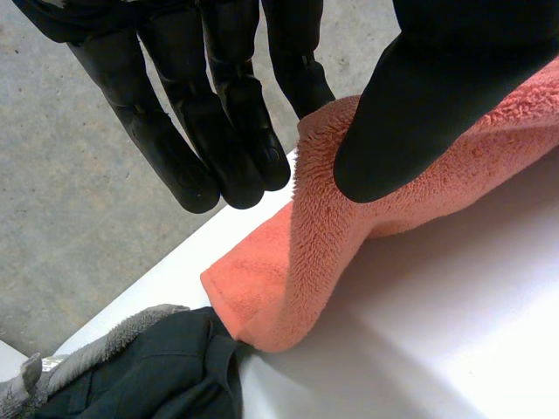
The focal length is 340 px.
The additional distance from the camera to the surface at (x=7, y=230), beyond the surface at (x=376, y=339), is 28.0 cm.
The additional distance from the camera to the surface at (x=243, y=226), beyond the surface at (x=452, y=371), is 34.7 cm.
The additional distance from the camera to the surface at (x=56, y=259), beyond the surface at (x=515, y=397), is 38.6 cm.
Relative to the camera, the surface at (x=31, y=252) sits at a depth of 53.8 cm.
